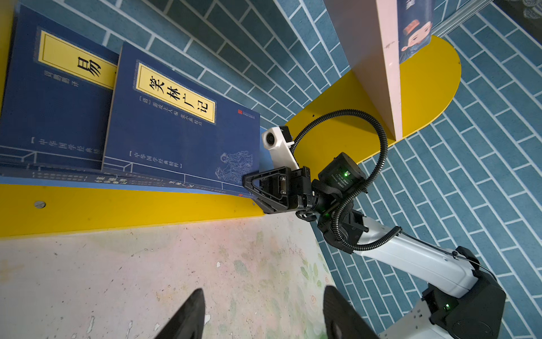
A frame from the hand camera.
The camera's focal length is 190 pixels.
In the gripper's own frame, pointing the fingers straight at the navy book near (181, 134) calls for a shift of 9.1 cm left and 3.9 cm up.
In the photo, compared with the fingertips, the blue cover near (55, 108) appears higher.
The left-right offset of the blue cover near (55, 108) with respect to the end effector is 16.9 cm left.
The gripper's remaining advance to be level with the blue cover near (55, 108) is 10.7 cm.
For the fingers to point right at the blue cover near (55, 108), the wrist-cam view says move up.
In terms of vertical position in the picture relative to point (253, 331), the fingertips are further up.
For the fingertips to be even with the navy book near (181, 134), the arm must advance 15.7 cm.
